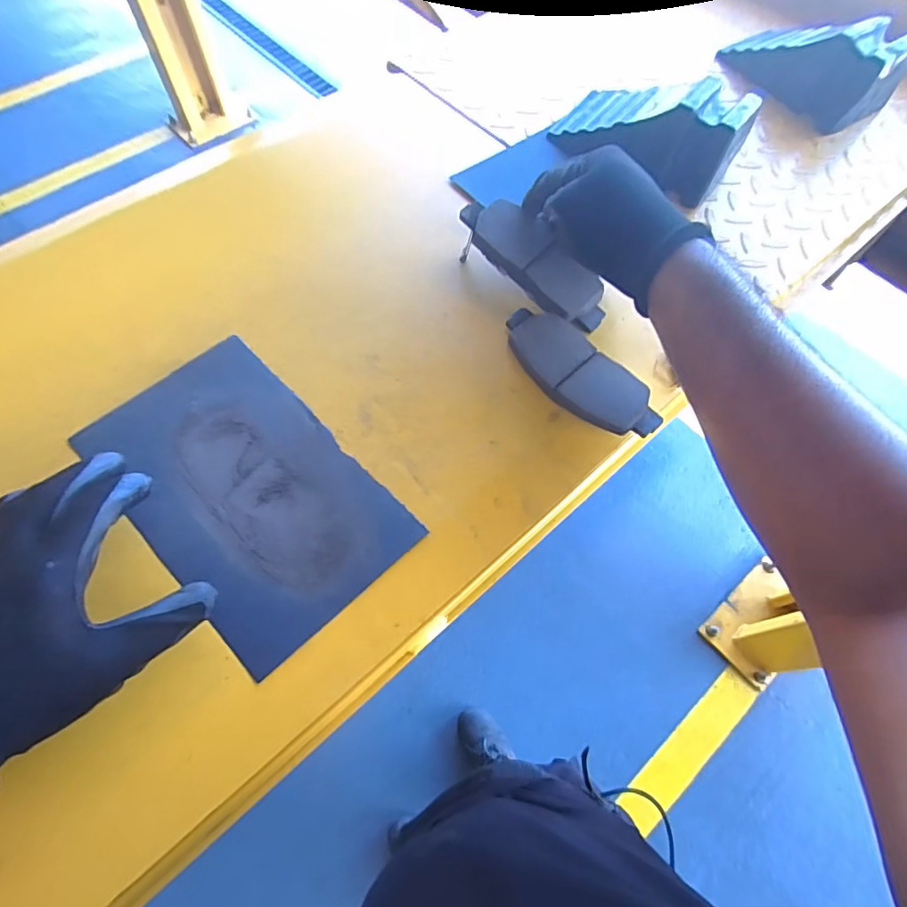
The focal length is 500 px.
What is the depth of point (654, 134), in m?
0.46
